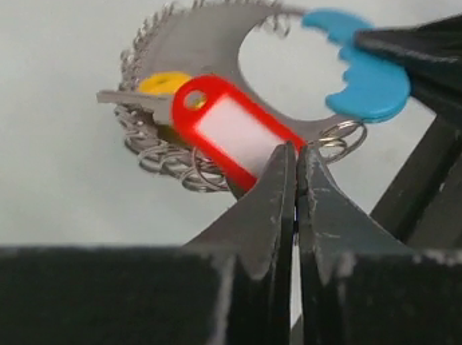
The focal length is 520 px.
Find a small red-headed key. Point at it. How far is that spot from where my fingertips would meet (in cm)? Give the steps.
Where the fingertips would meet: at (295, 158), depth ≈ 14.9 cm
Small red-headed key: at (218, 119), depth ≈ 15.3 cm
Forward = object depth - fingertip depth = 15.3 - 14.9 = 0.4 cm
Right of the fingertips ≈ -2.2 cm
Down from the fingertips ≈ -1.1 cm
Straight-line distance = √(forward² + right² + down²) = √(0.4² + (-2.2)² + (-1.1)²) = 2.5 cm
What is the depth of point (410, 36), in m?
0.245
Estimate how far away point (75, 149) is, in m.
0.421
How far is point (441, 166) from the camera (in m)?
0.521
